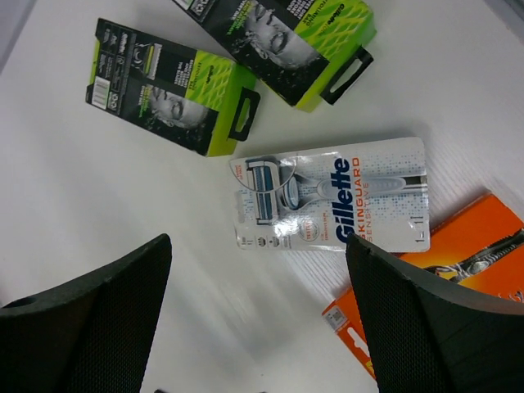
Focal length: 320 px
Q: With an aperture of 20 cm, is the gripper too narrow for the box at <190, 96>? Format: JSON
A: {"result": false}
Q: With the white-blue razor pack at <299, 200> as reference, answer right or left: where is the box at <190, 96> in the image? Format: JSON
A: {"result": "left"}
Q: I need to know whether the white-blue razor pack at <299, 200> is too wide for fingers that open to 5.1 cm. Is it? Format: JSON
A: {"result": true}
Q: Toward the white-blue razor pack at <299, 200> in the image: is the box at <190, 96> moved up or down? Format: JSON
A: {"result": "down"}
